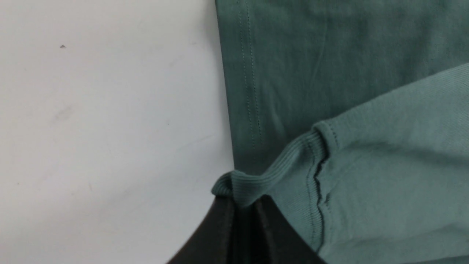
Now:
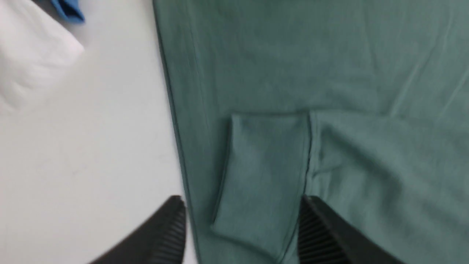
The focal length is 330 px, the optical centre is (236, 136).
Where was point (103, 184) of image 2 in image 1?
out of view
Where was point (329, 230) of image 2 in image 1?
on the gripper
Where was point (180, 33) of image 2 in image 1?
out of view
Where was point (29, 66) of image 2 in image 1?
out of view
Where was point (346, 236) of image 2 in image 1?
on the gripper
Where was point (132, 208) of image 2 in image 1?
out of view
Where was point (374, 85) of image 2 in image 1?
out of view
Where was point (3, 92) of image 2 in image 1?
out of view
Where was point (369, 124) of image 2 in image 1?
out of view
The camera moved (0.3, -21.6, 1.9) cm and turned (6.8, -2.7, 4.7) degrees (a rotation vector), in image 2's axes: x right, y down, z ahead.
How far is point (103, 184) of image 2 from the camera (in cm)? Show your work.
Same point in image 1: out of view, so can't triangulate
Estimated depth ≈ 23.8 cm
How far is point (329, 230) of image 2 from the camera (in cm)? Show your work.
Same point in image 1: it moves with the camera, so can't triangulate
Estimated depth ≈ 8.9 cm
